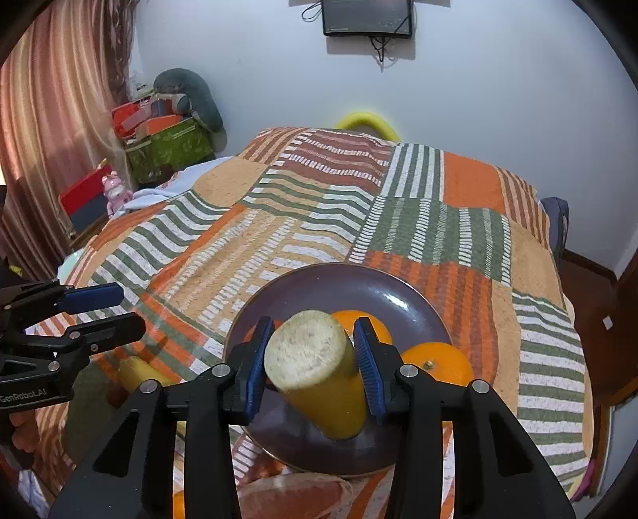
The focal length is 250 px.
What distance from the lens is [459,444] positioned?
5.1 cm

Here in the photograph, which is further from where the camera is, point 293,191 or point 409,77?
point 409,77

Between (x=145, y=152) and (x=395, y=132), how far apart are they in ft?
4.56

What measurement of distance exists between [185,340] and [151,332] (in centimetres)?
4.8

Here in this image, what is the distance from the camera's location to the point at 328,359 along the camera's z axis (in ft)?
0.28

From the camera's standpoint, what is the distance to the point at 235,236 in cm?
31.5

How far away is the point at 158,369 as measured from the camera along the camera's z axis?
0.611ft

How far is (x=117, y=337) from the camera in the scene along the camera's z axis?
0.342 feet

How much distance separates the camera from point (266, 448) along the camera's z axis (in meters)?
0.13

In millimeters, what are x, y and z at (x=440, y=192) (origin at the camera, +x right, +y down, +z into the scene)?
(205, -115, 341)

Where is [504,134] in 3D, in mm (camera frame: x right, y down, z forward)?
(915, -618, 778)

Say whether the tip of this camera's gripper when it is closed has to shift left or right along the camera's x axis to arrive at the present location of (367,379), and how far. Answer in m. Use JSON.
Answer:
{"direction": "right", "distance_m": 0.019}

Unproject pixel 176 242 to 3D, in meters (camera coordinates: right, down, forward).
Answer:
(-0.188, -0.031, 0.306)

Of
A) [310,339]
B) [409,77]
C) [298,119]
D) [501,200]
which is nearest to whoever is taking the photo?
[310,339]

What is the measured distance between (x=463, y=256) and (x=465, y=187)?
16.1cm

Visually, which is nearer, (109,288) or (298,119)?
(109,288)

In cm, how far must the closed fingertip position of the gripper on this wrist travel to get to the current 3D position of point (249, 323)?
9.6

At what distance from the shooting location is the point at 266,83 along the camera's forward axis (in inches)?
41.55

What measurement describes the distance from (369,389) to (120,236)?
1.309 feet

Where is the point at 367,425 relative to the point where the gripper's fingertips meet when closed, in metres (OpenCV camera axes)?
(0.040, 0.083, 0.022)

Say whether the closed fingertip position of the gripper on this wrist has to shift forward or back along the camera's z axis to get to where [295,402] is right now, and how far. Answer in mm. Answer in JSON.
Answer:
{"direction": "back", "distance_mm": 39}

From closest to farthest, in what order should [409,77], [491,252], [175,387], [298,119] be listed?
[175,387]
[491,252]
[409,77]
[298,119]

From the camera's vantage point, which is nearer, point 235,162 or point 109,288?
point 109,288

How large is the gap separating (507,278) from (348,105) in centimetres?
112.3

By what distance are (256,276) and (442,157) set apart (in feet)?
1.34

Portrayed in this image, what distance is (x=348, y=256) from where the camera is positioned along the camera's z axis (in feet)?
0.96

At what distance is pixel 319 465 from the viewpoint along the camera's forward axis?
0.412ft
